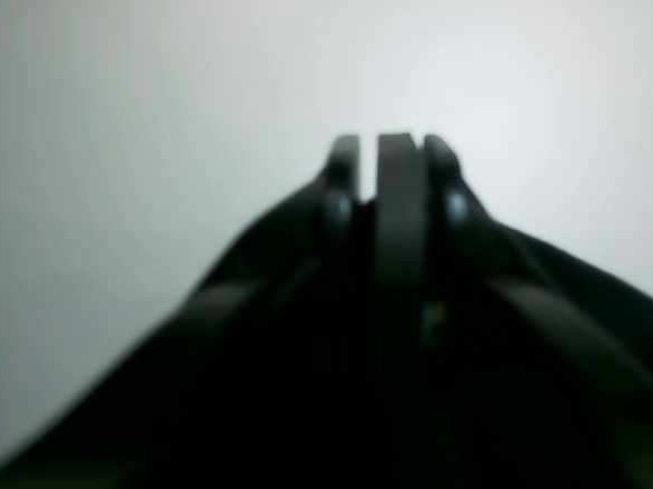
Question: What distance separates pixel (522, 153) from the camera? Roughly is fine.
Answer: Pixel (522, 153) sits about 9 in away.

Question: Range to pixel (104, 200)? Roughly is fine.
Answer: About 9 in.

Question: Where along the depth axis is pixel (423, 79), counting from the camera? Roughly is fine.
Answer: Its depth is about 9 in.

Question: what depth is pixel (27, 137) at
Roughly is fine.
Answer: Roughly 9 in.

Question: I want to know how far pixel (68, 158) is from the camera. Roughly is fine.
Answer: Looks like 9 in.

